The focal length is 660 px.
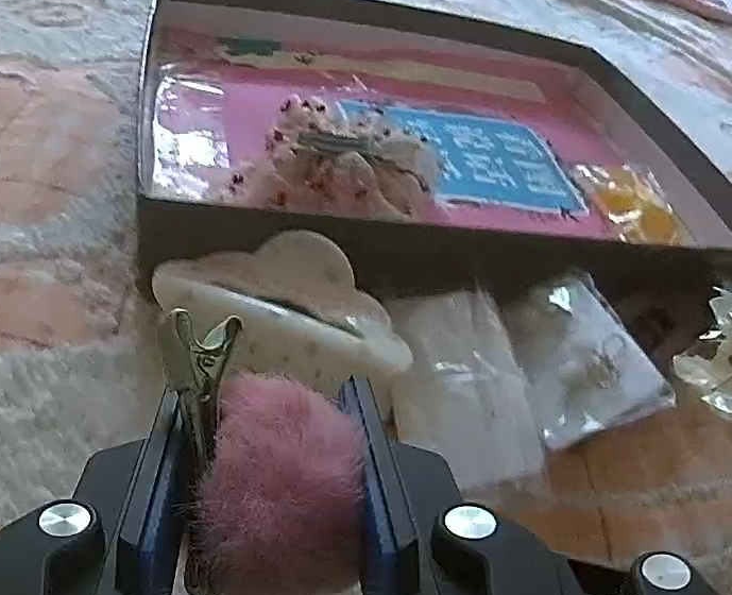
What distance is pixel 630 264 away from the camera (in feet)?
0.796

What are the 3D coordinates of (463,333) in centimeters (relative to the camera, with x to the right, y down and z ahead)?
(3.1, 1.1, 20.3)

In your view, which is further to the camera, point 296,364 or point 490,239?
point 490,239

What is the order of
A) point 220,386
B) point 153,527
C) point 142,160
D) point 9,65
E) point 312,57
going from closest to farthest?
point 153,527 → point 220,386 → point 142,160 → point 9,65 → point 312,57

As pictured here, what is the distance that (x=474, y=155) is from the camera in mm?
324

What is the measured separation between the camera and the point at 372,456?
10.0 centimetres

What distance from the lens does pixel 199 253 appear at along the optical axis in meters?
0.195

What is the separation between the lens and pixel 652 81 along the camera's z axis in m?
0.550

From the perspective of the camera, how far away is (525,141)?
35.6 cm

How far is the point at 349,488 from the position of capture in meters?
0.095

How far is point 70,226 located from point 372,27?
24.7 cm

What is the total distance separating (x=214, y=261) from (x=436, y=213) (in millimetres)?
119

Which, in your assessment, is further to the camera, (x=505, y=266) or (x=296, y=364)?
(x=505, y=266)

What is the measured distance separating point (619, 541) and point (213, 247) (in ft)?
0.507

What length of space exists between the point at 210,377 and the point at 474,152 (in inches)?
9.76

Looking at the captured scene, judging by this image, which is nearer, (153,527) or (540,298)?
(153,527)

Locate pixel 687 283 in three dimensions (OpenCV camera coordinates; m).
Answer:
(0.141, -0.004, 0.262)

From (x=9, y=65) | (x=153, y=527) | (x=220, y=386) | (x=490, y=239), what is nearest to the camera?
(x=153, y=527)

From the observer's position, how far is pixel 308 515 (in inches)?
3.64

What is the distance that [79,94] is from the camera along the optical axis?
28.8cm

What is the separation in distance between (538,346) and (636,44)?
22.42 inches

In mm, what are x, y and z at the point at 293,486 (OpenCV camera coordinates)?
(-10, 28, 93)
